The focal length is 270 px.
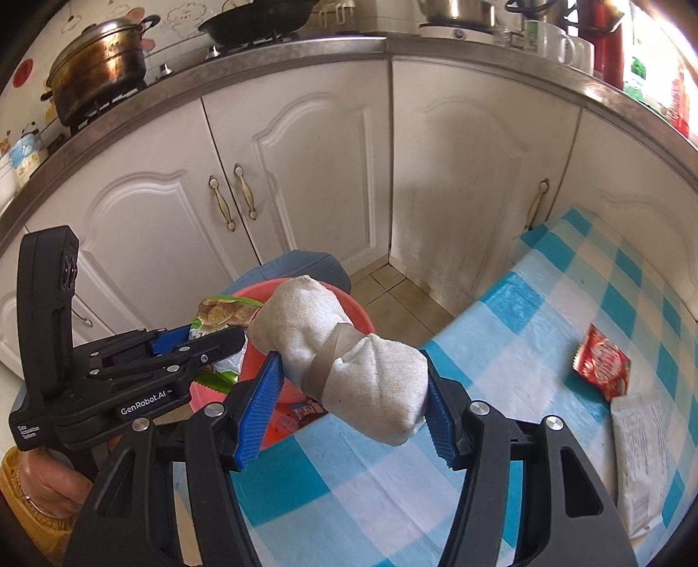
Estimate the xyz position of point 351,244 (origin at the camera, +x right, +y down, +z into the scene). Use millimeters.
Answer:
(1, -131, 780)

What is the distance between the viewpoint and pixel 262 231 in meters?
0.567

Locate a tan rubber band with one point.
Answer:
(330, 358)

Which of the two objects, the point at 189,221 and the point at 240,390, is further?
the point at 189,221

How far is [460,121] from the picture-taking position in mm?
420

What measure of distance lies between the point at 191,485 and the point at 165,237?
1.702 feet

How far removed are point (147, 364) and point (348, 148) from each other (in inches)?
23.14

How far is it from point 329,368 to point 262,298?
0.260 metres

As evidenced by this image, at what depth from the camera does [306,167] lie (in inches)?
20.84

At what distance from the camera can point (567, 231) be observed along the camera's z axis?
0.258 metres

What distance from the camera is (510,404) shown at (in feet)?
0.477

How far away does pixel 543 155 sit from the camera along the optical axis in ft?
1.056

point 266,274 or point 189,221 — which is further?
point 189,221

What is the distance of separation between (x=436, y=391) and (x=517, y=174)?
472 mm

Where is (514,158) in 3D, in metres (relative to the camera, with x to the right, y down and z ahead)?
(0.293, -0.233, 0.374)

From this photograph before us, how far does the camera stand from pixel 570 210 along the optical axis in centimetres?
29.0

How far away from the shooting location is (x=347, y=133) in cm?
53.0

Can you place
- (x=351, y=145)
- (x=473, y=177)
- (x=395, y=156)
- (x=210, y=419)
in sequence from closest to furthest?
1. (x=210, y=419)
2. (x=473, y=177)
3. (x=351, y=145)
4. (x=395, y=156)
